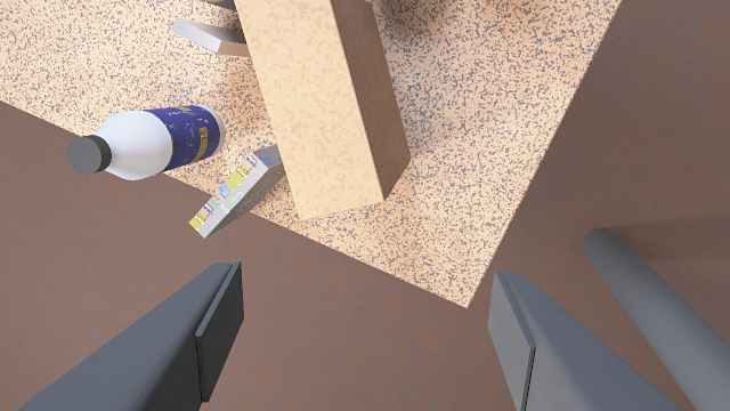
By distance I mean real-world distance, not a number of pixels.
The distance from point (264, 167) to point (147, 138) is 10.2 centimetres.
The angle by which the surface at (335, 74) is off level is 0 deg.
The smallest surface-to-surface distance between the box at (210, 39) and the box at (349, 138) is 6.1 centimetres.
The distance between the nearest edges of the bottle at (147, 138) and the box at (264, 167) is 5.1 centimetres.
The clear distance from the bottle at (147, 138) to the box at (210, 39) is 7.3 centimetres.
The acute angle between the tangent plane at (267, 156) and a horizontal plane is 90 deg.
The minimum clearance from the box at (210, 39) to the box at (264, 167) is 9.2 centimetres.
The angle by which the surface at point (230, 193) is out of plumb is 90 deg.
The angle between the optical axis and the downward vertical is 16 deg.
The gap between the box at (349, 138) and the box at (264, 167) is 4.6 centimetres.
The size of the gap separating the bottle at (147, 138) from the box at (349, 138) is 13.1 centimetres.
